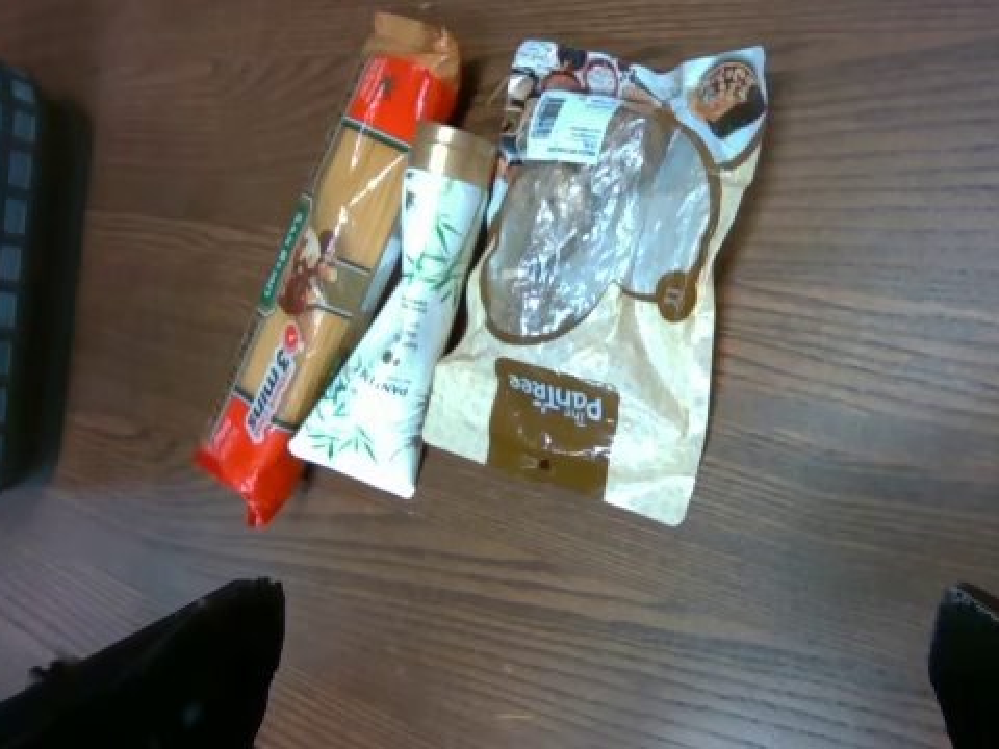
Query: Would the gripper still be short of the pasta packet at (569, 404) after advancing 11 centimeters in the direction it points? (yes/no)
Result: yes
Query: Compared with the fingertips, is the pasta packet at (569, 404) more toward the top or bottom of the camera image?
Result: top
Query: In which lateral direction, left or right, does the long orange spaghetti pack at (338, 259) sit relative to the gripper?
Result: left
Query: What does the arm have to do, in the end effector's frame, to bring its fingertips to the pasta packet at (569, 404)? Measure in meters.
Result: left: 0.018 meters, down: 0.087 meters, forward: 0.235 meters
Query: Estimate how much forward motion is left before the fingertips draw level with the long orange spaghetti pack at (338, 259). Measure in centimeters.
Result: ~27.9 centimeters
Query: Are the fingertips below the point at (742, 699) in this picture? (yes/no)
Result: no
